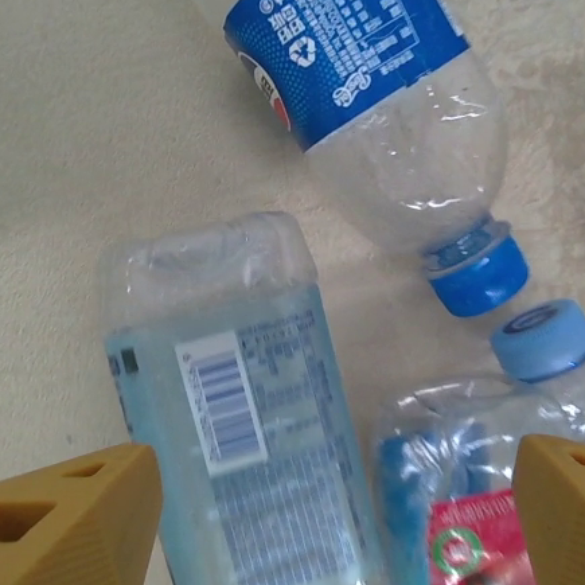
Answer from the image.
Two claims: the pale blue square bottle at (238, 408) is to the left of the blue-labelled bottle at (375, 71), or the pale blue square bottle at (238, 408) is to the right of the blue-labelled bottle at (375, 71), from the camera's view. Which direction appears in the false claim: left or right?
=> Right
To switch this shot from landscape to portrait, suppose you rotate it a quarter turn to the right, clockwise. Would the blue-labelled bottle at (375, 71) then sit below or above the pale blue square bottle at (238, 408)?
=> Below
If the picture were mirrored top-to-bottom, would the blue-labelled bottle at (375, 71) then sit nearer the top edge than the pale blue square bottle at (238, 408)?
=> No
